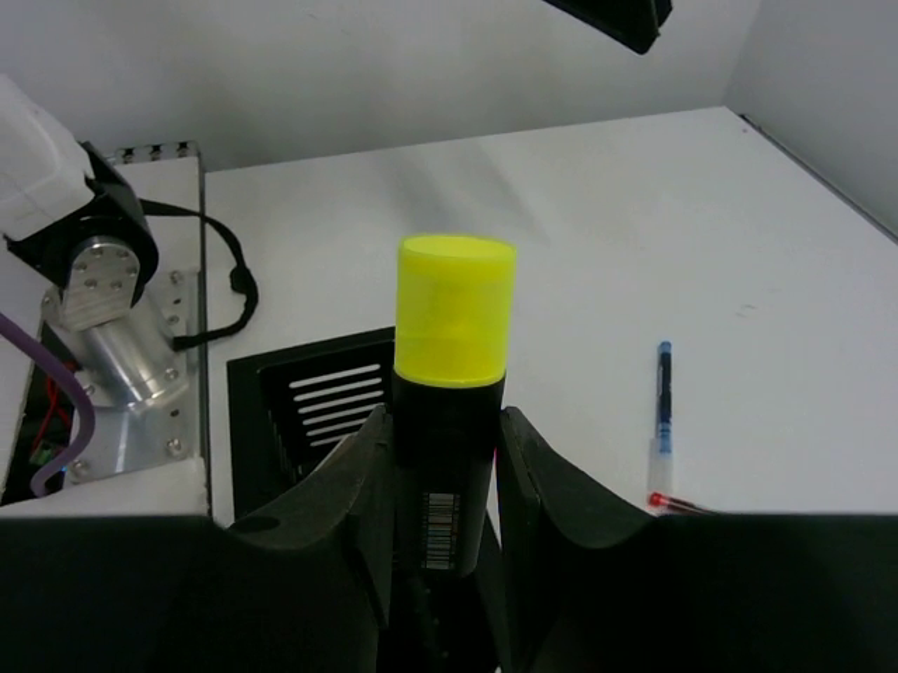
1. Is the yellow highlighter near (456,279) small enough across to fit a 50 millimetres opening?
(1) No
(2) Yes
(2) Yes
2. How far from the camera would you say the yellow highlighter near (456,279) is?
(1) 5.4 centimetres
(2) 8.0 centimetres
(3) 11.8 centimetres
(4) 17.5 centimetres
(3) 11.8 centimetres
